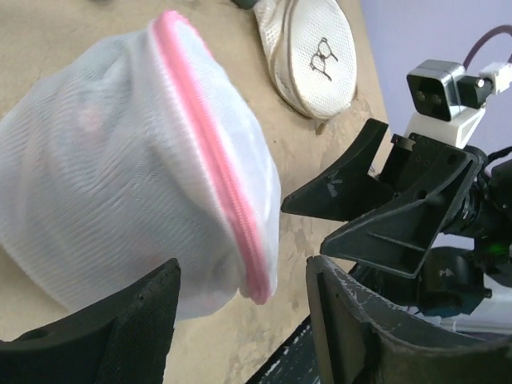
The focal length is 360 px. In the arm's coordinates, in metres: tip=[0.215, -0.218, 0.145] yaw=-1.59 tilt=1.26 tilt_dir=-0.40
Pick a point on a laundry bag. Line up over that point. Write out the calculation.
Laundry bag: pixel (129, 178)
Where the gripper would land: (249, 262)
Offset right in the picture ≈ -0.047 m
Offset up in the picture ≈ 0.029 m
Picture right, in the arm's axes = (cos(yaw), sin(yaw)) = (cos(-1.59), sin(-1.59)) = (-0.019, -1.000)
Picture up, in the arm's axes = (-sin(yaw), cos(yaw)) = (1.000, -0.019)
Move = offset right × picture right + offset up × picture up = -0.047 × (-0.019, -1.000) + 0.029 × (1.000, -0.019) = (0.030, 0.046) m
Target = tip + move = (0.215, -0.218) + (0.030, 0.046) = (0.245, -0.172) m
Length of the move = √(0.030² + 0.046²) = 0.055 m
Lined up to begin with (within 0.02 m)? 0.055 ≥ 0.02, so no
